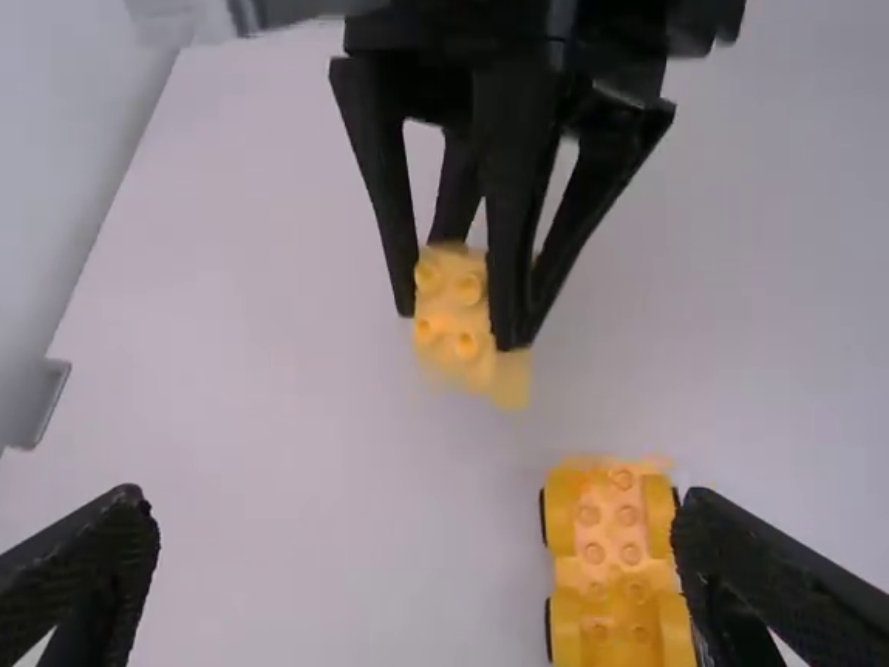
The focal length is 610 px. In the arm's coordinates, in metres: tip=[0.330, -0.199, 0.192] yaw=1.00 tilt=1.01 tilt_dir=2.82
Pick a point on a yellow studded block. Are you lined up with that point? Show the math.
Yellow studded block: at (453, 341)
Where the gripper would land, going straight down: (582, 590)
Offset right in the image ≈ -0.008 m
Offset up in the image ≈ 0.058 m
Image right, in the arm's axes = (cos(yaw), sin(yaw)) = (cos(1.00), sin(1.00)) = (0.540, 0.841)
Image up, in the arm's axes = (-sin(yaw), cos(yaw)) = (-0.841, 0.540)
Move = offset right × image right + offset up × image up = -0.008 × (0.540, 0.841) + 0.058 × (-0.841, 0.540) = (-0.053, 0.025) m
New position = tip + move = (0.330, -0.199) + (-0.053, 0.025) = (0.277, -0.174) m
Distance to move = √((-0.053)² + 0.025²) = 0.059 m
Lined up (within 0.02 m)? 0.059 ≥ 0.02, so no
